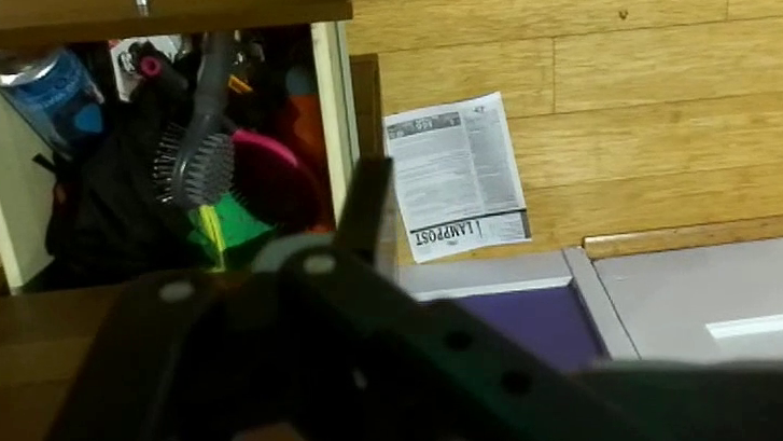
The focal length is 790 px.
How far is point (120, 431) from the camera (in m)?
0.084
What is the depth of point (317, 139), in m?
0.762
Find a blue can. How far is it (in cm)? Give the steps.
Pixel: (40, 78)
Edges: (20, 115), (80, 60)
Size in pixels = √((80 − 20)² + (115 − 60)²) = 81 px
Physical size ≈ 6.9 cm
Depth = focal length × physical size ÷ size in pixels = 790 × 6.9 ÷ 81 = 67.3 cm
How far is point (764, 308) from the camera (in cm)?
128.7
